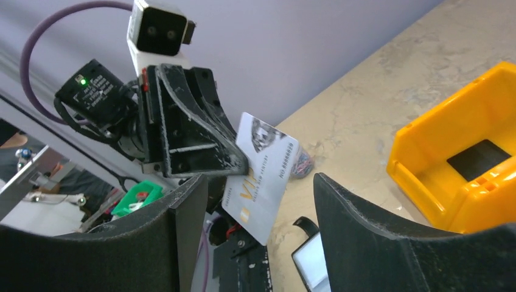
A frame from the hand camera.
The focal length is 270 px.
1. quick one: does the small black rectangle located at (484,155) move right or left to get to the pale credit card?
left
2. In camera depth, does carrying the pale credit card to the small black rectangle take it farther from the lens or closer to the lens?
farther
